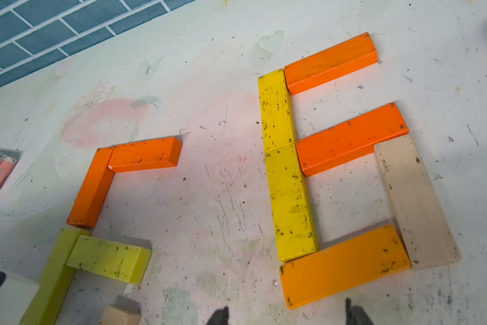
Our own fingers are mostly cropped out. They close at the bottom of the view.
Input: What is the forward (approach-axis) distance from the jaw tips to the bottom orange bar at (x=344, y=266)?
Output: approx. 8.0 cm
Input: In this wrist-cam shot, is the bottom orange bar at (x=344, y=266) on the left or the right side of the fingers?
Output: right
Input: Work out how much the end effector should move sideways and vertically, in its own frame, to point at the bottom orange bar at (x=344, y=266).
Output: right by 4.4 cm, then down by 6.2 cm
